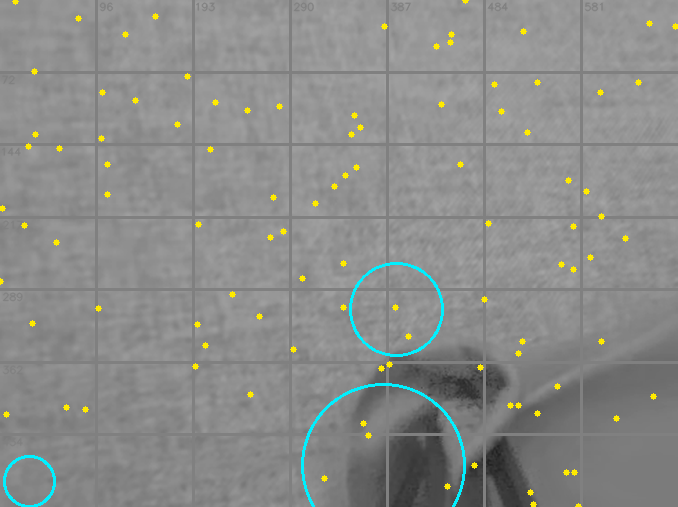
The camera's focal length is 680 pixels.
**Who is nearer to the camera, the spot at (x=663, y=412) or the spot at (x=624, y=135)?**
the spot at (x=663, y=412)

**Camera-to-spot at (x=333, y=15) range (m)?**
0.141 meters

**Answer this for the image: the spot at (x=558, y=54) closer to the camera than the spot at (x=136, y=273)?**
nope

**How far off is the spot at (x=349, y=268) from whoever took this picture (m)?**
0.118 meters

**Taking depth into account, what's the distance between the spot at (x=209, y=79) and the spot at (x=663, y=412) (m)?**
0.101 meters

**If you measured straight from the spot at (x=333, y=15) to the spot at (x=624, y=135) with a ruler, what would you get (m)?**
0.063 meters

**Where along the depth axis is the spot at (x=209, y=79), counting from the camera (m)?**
0.130 meters

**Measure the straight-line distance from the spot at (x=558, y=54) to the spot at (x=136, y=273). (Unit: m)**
0.097 meters

